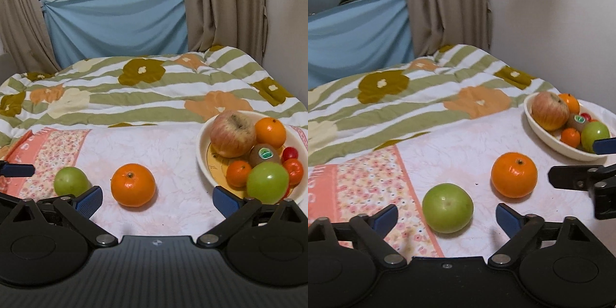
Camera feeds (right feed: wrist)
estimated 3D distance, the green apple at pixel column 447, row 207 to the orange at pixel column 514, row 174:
0.084 metres
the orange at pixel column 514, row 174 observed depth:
0.197 metres
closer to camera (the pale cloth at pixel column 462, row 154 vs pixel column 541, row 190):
pixel column 541, row 190
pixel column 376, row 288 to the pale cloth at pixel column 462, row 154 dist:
0.235 metres
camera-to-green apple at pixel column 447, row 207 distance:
0.163 metres
